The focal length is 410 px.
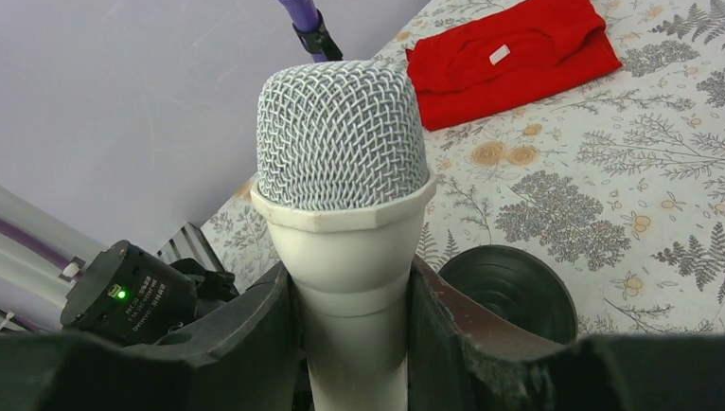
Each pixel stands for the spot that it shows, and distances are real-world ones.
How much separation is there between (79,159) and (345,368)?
668mm

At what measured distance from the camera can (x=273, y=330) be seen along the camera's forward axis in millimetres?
90

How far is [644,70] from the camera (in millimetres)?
445

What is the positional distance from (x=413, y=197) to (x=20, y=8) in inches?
26.46

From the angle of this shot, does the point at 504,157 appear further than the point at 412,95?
Yes

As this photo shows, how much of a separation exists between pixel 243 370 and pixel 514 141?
1.517 feet

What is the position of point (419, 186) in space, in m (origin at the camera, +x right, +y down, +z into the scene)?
(0.014, -0.005, 0.101)

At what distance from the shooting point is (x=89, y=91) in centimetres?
59.3

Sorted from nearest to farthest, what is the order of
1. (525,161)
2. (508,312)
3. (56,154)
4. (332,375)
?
(332,375) → (508,312) → (525,161) → (56,154)

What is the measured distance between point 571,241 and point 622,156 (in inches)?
4.11

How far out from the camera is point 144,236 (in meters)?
0.71

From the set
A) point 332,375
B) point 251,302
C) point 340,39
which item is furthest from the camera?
point 340,39

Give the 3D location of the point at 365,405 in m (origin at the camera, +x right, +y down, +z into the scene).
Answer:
(0.001, 0.062, 0.126)

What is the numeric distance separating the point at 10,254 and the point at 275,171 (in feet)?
0.84

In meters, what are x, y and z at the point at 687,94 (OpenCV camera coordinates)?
(0.316, -0.108, 0.402)

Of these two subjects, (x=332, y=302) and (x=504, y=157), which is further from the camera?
(x=504, y=157)

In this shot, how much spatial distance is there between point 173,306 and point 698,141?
0.45 m

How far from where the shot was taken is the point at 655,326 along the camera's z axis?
0.977ft

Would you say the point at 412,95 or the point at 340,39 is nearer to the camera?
the point at 412,95

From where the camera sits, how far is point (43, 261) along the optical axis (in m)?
0.26

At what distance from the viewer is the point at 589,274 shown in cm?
34.4

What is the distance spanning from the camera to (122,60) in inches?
23.71

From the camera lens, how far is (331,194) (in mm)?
94
